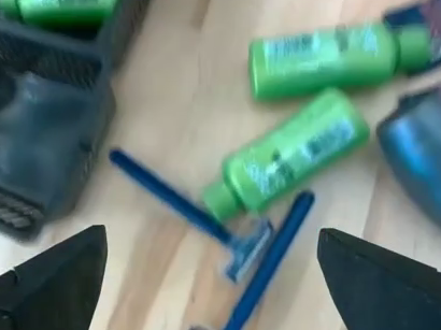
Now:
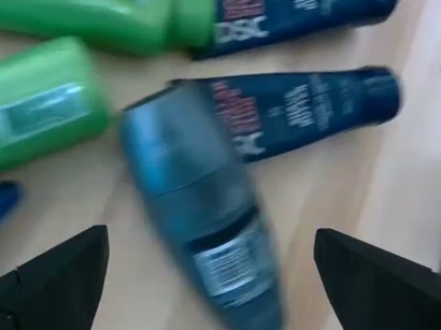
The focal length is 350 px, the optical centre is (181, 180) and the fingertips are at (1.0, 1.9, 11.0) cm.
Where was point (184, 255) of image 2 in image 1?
out of view
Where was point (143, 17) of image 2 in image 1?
[377, 61]
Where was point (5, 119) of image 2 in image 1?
[309, 147]
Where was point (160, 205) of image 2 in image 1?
[429, 185]
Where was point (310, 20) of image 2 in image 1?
out of view
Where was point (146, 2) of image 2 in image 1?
[377, 50]
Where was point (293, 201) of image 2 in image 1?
out of view
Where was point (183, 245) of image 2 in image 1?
out of view
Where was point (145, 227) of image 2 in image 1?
[409, 207]
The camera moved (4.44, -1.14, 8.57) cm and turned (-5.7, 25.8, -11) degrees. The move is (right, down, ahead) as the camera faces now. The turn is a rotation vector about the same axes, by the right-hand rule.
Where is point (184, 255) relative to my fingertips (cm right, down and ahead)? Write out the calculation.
In image 1: out of view, so can't triangulate
Depth ~ 13.3 cm
Right of the camera = (x - centre x) * depth / focal length = (184 - 181) * 13.3 / 350 = 0.1 cm
Down from the camera = (y - centre y) * depth / focal length = (255 - 180) * 13.3 / 350 = 2.9 cm
From the fingertips = (right, down, depth) - fingertips = (0.1, 2.9, 13.3) - (1.0, 1.9, 11.0) = (-0.9, 1.0, 2.3) cm
Between the fingers? no
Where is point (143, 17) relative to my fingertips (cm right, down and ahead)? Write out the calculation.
In image 1: (377, 61)
Lens distortion: small
Without the rotation = (377, 61) rotated by (5.7, -25.8, 11) degrees = (225, 62)
Shift in x = 225 - 143 = 82 px
Pixels from centre = 225 - 181 = 44 px
Depth = (focal length * move right - pixels from centre * move ahead) / shift = (350 * 4.44 - 44 * 8.57) / 82 = (1554 - 377.08) / 82 = 1176.92 / 82 = 14.4 cm
Right of the camera = (x - centre x) * depth / focal length = (143 - 181) * 14.4 / 350 = -1.6 cm
Down from the camera = (y - centre y) * depth / focal length = (17 - 180) * 14.4 / 350 = -6.7 cm
From the fingertips = (right, down, depth) - fingertips = (-1.6, -6.7, 14.4) - (1.0, 1.9, 11.0) = (-2.6, -8.6, 3.4) cm
Between the fingers? no
